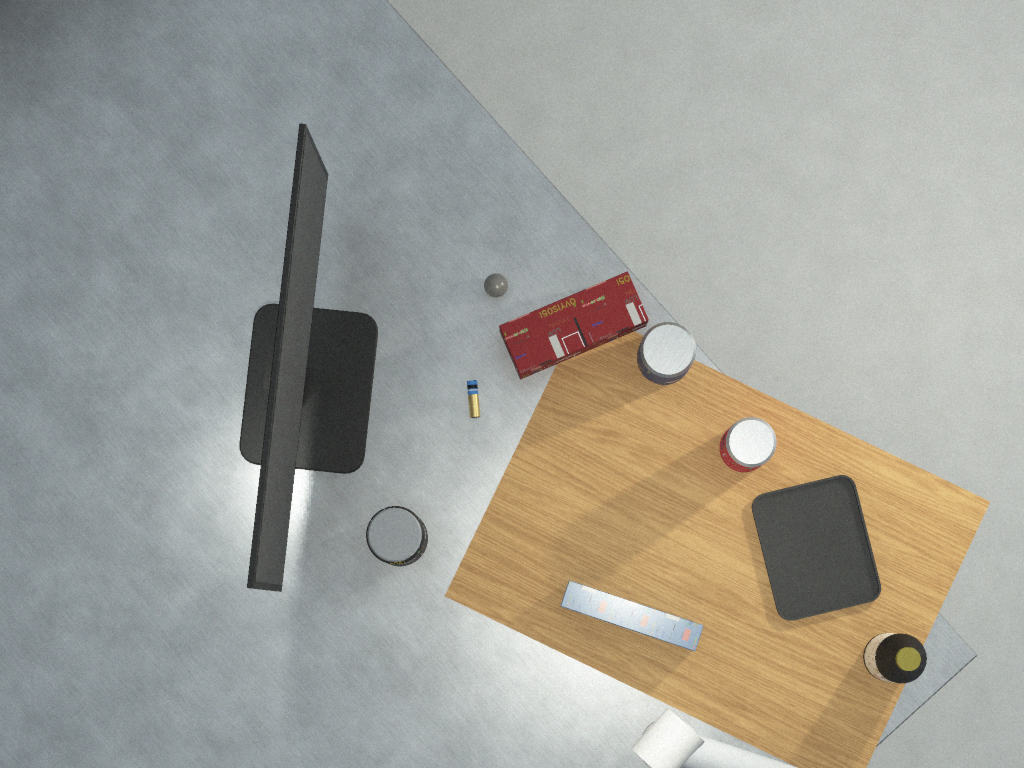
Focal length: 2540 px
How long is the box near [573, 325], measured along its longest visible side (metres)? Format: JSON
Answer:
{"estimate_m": 0.19}
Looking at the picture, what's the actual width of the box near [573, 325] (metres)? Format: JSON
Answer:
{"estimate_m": 0.07}
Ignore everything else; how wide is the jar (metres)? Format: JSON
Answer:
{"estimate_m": 0.08}
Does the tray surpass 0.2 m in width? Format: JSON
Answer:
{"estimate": false}
